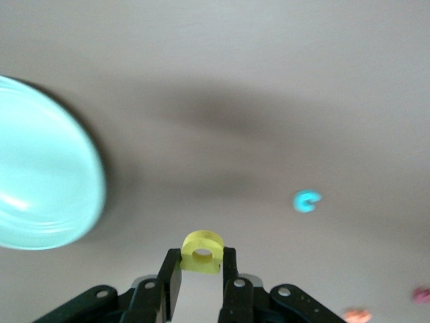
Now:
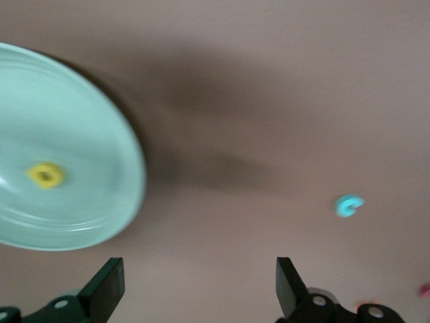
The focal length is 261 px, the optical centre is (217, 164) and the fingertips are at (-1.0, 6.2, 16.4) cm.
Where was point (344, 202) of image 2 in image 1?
[301, 196]
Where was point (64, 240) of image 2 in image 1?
[42, 240]
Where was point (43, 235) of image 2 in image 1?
[26, 236]
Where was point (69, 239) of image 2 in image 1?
[46, 239]
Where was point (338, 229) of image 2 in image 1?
[297, 224]
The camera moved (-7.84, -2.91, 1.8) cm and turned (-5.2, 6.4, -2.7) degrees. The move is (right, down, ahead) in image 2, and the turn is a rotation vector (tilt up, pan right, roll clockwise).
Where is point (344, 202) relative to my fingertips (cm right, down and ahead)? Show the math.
Same point in image 1: (301, 196)
Lens distortion: small
Corrected for the turn = (301, 196) rotated by (5.2, -6.4, 2.7) degrees = (268, 175)
Shift in x = 268 - 344 = -76 px
Pixels from centre = 268 - 217 = 51 px
Depth = (focal length · move right - pixels from centre · move ahead) / shift = (261 · (-7.84) - 51 · 1.8) / (-76) = (-2046.24 - 91.8) / (-76) = -2138.04 / (-76) = 28.1 cm
Right of the camera ≈ 13.9 cm
Down from the camera ≈ 4.2 cm
From the fingertips = (right, down, depth) - fingertips = (13.9, 4.2, 28.1) - (-1.0, 6.2, 16.4) = (14.9, -2.0, 11.7) cm
Between the fingers? no
